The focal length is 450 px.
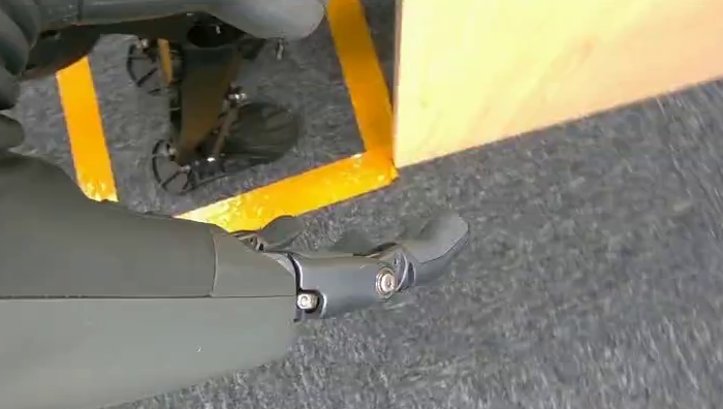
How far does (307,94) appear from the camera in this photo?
2.444 ft

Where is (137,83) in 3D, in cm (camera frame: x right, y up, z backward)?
(-38.4, 20.9, -74.3)

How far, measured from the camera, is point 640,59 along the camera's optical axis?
1.851 feet

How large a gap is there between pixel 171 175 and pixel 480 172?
0.51 m

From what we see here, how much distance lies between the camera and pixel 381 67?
0.75 metres

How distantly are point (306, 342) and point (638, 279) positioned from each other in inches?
20.85

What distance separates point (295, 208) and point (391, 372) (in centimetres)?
29.9

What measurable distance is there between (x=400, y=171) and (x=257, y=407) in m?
0.43

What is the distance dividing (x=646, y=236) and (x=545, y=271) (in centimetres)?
17.0

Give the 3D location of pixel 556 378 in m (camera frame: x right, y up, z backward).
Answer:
(0.296, -0.265, -0.698)

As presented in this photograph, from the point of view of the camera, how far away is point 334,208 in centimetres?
72.8

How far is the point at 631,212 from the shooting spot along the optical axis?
0.73m

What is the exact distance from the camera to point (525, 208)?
0.73 meters

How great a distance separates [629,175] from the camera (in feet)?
2.40

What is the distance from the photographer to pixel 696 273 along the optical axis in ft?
2.35

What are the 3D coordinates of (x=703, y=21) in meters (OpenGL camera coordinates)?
(0.384, 0.206, -0.505)

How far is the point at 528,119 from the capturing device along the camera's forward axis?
671mm

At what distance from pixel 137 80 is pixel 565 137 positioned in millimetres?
725
